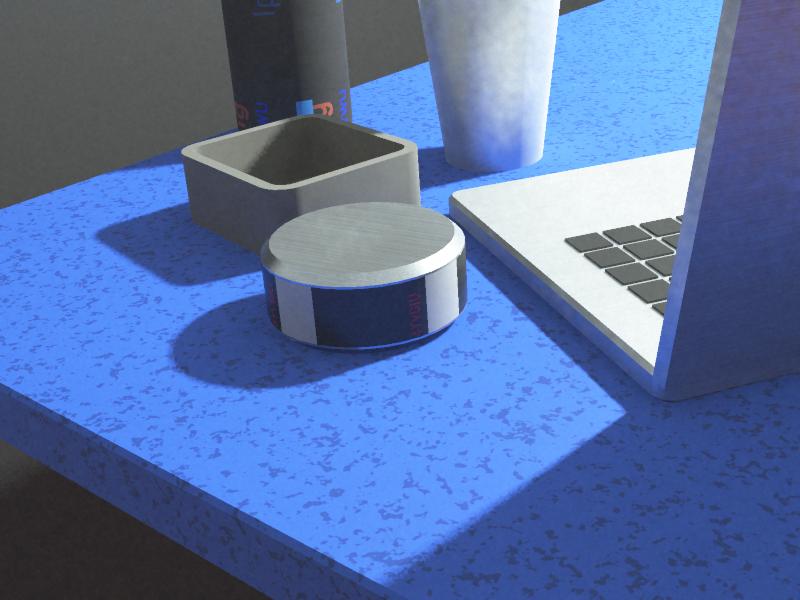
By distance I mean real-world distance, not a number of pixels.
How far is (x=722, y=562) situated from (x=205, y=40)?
858 mm

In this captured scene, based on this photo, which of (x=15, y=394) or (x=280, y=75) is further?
(x=280, y=75)

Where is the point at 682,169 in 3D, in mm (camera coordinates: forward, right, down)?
(576, 146, -67)

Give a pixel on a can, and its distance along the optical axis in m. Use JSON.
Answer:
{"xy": [365, 277], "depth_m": 0.426}

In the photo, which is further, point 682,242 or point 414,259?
point 414,259

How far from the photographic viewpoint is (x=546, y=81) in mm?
617

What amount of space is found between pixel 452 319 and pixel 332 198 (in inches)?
4.28

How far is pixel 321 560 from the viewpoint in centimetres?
32.9

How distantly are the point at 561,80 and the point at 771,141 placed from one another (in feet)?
1.559

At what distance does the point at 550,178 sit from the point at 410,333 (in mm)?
174

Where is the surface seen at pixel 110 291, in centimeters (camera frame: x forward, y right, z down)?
(51.3, -13.3, -0.4)

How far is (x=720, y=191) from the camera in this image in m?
0.339

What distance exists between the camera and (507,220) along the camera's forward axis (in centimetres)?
52.8

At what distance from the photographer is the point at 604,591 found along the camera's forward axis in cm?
30.7

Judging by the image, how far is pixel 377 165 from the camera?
0.540 metres

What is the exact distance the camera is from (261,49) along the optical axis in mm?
666

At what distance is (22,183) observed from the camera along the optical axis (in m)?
0.951

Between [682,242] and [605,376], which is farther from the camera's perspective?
[605,376]
